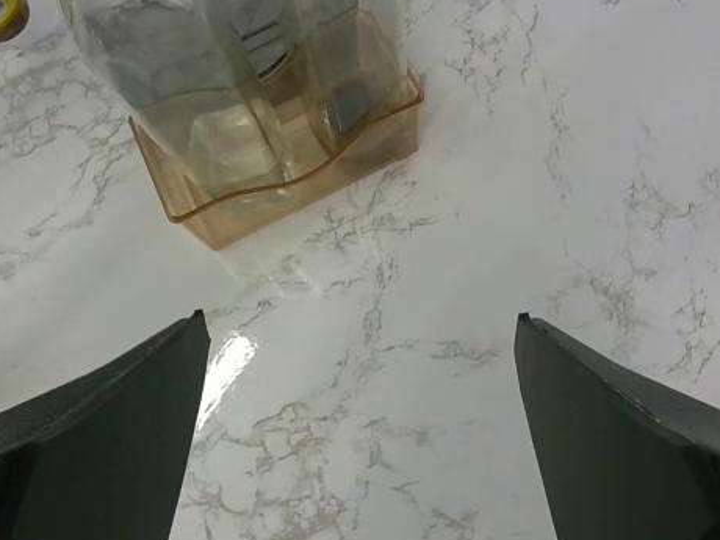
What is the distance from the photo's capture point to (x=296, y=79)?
1.246 ft

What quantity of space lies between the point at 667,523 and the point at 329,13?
0.238 metres

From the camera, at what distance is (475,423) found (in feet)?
1.154

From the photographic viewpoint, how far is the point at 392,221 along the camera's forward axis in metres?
0.395

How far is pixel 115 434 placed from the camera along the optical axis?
0.098 m

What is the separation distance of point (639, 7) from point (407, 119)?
207 millimetres

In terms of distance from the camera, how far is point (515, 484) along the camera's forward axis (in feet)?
1.114

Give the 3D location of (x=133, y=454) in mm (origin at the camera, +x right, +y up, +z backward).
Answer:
(-38, -31, -105)

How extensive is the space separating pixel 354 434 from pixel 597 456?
0.882 feet

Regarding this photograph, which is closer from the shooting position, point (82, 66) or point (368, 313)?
point (368, 313)

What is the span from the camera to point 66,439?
0.083m

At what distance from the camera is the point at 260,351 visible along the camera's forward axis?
14.87 inches

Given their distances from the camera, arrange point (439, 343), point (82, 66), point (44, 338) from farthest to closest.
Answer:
point (82, 66)
point (44, 338)
point (439, 343)

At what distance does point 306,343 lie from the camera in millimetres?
376

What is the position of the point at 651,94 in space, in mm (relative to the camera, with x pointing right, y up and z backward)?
(196, 118, -402)

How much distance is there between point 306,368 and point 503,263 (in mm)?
137

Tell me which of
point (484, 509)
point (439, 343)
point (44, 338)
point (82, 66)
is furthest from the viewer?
point (82, 66)

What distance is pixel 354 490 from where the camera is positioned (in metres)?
0.348

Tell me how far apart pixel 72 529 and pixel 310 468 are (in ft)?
0.922

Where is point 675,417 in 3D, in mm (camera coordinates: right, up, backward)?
(44, -21, -86)

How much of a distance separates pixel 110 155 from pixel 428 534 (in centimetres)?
32.6

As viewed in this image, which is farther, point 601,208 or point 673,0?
point 673,0

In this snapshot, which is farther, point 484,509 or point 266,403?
point 266,403
